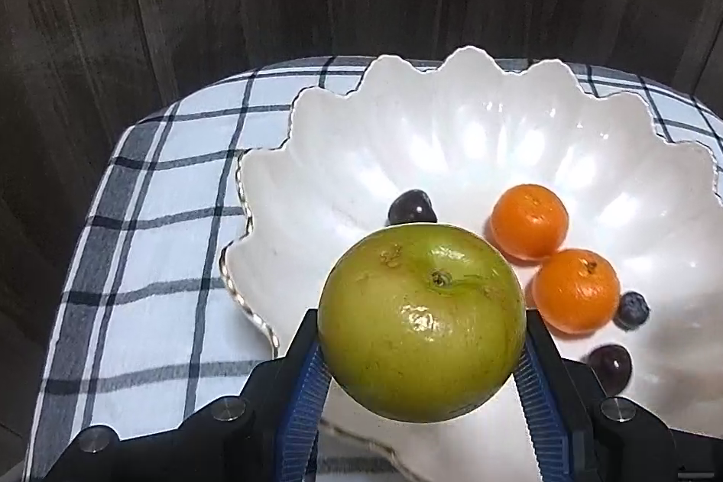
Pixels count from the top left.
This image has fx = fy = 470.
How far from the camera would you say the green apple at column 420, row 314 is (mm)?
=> Its depth is about 88 mm.
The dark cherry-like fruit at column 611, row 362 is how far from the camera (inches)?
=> I'd estimate 8.0 in.
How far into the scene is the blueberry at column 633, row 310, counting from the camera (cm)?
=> Looks like 23.7 cm.
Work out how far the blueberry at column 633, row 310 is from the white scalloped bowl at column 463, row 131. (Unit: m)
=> My estimate is 0.160 m.
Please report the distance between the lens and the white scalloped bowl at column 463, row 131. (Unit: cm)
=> About 31.5 cm.
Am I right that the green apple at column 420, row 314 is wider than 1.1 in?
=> yes
